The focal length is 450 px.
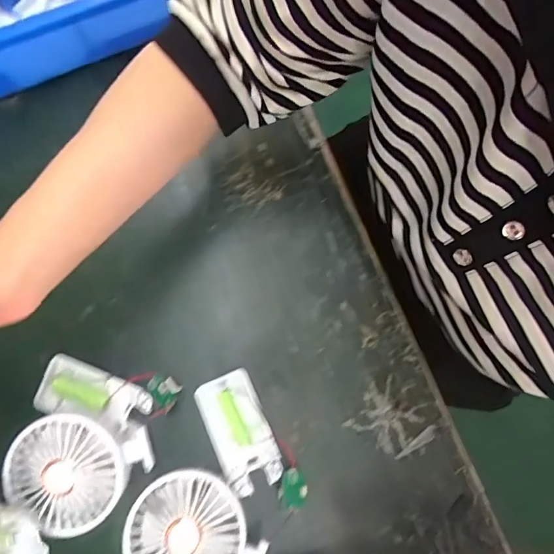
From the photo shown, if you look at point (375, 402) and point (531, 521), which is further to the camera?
point (531, 521)

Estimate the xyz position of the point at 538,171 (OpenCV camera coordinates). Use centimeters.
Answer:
(13.4, -5.4, 22.9)

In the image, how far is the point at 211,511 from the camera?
12.91 inches

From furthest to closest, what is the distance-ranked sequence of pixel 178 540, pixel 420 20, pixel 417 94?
pixel 178 540
pixel 417 94
pixel 420 20

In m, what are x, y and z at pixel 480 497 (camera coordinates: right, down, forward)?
(0.170, 0.185, 0.374)

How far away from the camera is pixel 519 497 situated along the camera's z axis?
534 mm

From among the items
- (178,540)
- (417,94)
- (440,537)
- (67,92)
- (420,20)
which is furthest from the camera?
(67,92)

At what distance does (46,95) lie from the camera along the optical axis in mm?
460

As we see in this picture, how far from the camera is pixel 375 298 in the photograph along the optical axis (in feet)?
1.370

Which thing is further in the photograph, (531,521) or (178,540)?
(531,521)

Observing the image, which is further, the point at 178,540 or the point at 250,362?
the point at 250,362

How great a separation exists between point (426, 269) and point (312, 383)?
150mm

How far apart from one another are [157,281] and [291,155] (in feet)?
0.604

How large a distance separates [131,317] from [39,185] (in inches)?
6.57

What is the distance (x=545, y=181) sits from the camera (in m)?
0.229

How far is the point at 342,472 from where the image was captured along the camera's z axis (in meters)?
0.379

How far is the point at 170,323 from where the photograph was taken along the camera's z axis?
0.404 meters

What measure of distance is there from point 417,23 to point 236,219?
0.245 metres

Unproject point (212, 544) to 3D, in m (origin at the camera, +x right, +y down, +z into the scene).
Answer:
(-0.047, 0.194, 0.323)

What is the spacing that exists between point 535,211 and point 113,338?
0.337m

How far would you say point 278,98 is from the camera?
318 mm

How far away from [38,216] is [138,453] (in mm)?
194

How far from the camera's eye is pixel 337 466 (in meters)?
0.379
